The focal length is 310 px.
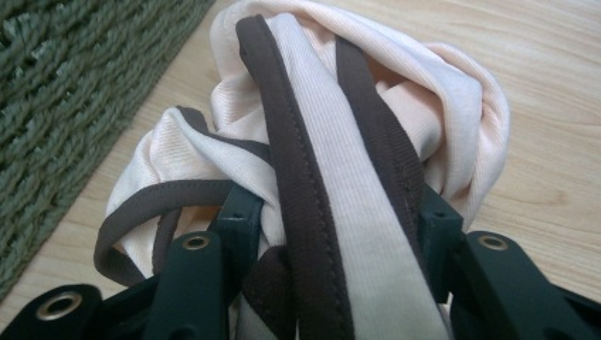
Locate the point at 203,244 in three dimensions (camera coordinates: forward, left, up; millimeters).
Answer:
(70, 22, -17)

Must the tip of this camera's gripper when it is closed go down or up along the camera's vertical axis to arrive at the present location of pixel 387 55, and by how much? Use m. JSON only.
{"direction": "up", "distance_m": 0.038}

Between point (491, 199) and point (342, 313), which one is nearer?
point (342, 313)

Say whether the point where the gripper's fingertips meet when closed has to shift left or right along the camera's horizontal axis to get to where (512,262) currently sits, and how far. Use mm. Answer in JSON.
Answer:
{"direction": "right", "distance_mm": 34}

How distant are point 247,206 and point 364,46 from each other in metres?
0.055

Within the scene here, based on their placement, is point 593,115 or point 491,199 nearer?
point 491,199

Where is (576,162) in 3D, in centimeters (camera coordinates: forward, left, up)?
(17.6, -15.9, 0.4)

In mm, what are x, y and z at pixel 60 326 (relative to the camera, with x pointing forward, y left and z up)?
(50, 39, -25)

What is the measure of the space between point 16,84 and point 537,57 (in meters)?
0.284

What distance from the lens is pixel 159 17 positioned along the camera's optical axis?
16.4 cm

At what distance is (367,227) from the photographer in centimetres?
6.3

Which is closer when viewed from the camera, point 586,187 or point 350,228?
point 350,228

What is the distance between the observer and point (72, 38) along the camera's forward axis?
0.123 metres

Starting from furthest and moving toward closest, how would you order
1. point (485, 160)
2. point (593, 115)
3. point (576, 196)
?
point (593, 115) > point (576, 196) > point (485, 160)

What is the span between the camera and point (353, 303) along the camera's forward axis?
57 millimetres

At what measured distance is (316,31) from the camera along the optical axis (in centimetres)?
9.4

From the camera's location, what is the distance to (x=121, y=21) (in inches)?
5.57

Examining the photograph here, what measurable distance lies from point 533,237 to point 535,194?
0.97 inches

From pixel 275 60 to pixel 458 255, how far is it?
0.064 meters

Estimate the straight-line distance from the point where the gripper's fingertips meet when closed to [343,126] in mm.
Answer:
44

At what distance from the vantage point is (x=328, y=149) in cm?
7.0

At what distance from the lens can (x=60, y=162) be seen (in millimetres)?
136

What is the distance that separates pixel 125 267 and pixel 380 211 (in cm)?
9.1

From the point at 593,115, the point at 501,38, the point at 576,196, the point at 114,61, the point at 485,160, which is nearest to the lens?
the point at 485,160

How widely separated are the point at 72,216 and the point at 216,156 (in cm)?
11.1

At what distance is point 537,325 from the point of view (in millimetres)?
47

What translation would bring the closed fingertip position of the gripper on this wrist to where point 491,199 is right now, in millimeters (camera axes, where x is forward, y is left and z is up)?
(52, -94, -9)
